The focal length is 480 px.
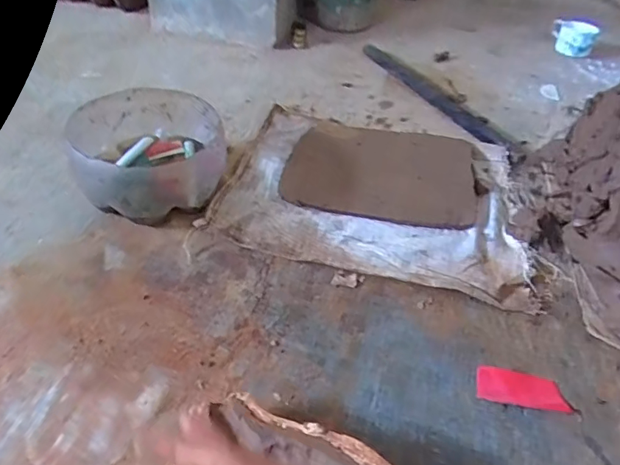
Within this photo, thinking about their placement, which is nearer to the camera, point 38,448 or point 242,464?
point 242,464

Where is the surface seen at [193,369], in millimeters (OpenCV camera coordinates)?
(-145, 171, 596)

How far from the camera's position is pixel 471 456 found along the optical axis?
1.786 ft

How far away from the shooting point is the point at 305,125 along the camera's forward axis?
1000 millimetres

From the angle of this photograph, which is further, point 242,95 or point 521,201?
point 242,95

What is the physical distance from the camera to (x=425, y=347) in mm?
645

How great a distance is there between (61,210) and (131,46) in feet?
1.813

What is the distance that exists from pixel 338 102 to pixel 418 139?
26.1 centimetres

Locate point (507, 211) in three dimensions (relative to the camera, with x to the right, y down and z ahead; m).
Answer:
(0.343, -0.037, 0.832)

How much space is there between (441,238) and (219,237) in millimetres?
357

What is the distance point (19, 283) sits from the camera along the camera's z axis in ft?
2.164

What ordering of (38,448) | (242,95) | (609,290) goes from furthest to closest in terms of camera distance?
(242,95) → (609,290) → (38,448)

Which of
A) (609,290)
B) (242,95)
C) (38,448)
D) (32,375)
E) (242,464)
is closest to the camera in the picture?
(242,464)

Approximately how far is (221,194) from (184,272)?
0.551 ft

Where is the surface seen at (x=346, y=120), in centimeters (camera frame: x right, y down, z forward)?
(8.3, -25.2, 107.4)

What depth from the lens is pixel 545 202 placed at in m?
0.891

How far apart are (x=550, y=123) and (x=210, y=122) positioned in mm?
739

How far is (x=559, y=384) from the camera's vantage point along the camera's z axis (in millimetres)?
620

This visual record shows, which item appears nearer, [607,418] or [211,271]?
[607,418]

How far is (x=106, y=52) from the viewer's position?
110.2cm

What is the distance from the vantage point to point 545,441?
564 millimetres

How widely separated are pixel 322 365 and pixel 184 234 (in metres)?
0.317

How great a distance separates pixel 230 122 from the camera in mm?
1007
